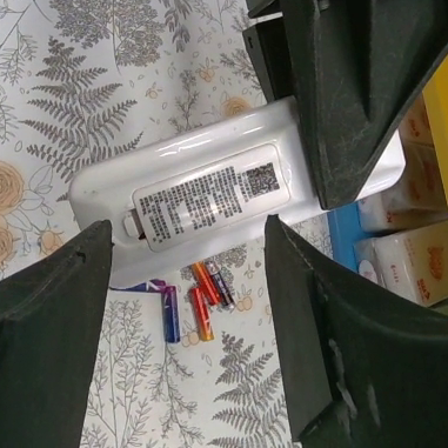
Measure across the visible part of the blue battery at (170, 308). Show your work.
Actual span ≈ 4.2 cm
Edge pixels: (168, 286), (173, 342)
Span in the image = √((173 - 168)² + (342 - 286)²) = 56 px
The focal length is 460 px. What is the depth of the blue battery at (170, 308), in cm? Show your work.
Distance from the camera = focal length · actual span / span in the image = 460 · 4.2 / 56 = 34.5 cm
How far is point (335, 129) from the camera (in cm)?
16.6
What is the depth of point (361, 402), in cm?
6.7
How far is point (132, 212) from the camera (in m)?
0.166
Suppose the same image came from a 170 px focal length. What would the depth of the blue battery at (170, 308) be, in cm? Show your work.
Distance from the camera = focal length · actual span / span in the image = 170 · 4.2 / 56 = 12.8 cm
